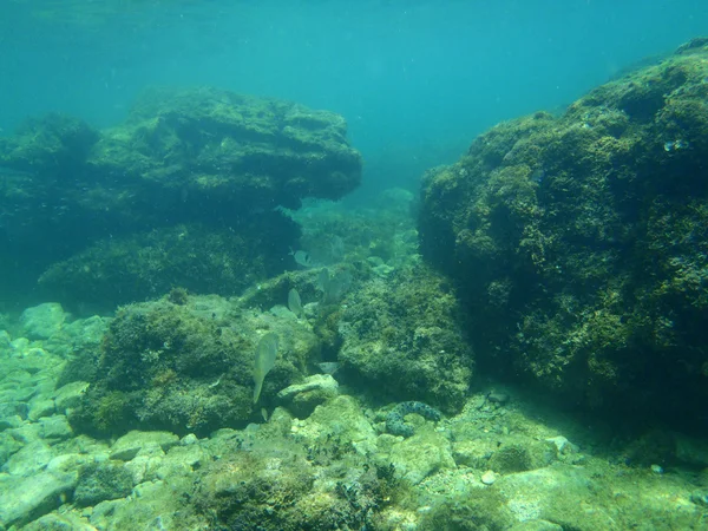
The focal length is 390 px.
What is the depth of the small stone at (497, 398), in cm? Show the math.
Endpoints: (486, 395), (508, 400)
Real size ≈ 32.2 cm
Size in pixels = sqrt((508 - 486)^2 + (400 - 395)^2) = 23 px
Depth = focal length * real size / size in pixels = 390 * 32.2 / 23 = 546.0 cm
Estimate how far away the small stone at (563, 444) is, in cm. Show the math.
Endpoints: (545, 439), (578, 450)
Real size ≈ 38.6 cm
Size in pixels = sqrt((578 - 545)^2 + (450 - 439)^2) = 35 px
Depth = focal length * real size / size in pixels = 390 * 38.6 / 35 = 430.1 cm
